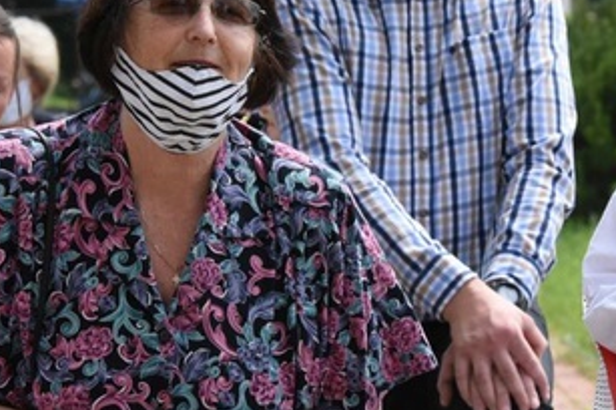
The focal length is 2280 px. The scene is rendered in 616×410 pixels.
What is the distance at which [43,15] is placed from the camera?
42612 mm

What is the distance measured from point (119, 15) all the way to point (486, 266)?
1.33 metres

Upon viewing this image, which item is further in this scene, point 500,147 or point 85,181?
point 500,147

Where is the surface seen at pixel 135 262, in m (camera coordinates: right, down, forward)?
(-0.29, 0.10, 3.86)

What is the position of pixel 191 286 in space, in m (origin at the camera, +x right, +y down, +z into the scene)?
(-0.20, 0.14, 3.85)

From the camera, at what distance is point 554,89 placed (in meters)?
5.26

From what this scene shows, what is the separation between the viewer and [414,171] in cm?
521

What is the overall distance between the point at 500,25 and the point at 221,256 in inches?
62.7

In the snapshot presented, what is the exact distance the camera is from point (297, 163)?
4019 millimetres

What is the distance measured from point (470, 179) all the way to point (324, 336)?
1371 mm

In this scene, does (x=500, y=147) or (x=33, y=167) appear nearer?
(x=33, y=167)

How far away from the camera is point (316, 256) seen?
3930mm

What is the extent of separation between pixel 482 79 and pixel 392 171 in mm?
301

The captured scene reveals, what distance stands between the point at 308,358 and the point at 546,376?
3.71ft

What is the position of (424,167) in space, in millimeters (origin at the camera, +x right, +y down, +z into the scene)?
(267, -85, 5212)

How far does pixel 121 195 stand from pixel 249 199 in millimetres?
223

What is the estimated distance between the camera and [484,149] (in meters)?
5.23

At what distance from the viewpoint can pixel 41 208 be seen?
3873mm

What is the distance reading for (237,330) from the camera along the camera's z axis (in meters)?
3.86

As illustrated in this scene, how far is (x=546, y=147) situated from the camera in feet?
17.0

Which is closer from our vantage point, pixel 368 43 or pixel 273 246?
pixel 273 246
